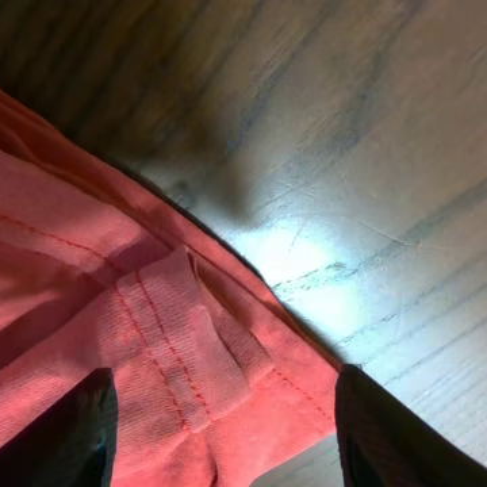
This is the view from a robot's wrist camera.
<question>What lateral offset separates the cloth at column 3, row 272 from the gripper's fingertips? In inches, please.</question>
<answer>The arm's lateral step to align the jaws with the cloth at column 3, row 272 is 2.1 in left.</answer>
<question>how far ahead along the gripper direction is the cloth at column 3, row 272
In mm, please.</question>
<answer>Counting only the direction the gripper points, the cloth at column 3, row 272 is ahead of the jaw tips by 20 mm.</answer>
